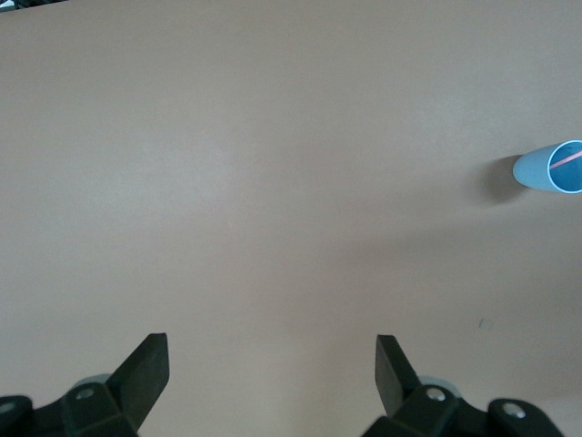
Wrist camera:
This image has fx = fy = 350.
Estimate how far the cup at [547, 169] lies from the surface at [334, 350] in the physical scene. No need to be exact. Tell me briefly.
Best guess: 454 millimeters.
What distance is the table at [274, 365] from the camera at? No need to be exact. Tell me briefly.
The depth is 654 millimeters.
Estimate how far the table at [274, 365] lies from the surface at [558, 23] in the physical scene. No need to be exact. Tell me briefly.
I'd say 772 millimeters.
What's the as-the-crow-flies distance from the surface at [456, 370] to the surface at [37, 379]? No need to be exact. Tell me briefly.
They're about 785 millimeters apart.
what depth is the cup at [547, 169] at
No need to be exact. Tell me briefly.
Estimated at 510 millimeters.
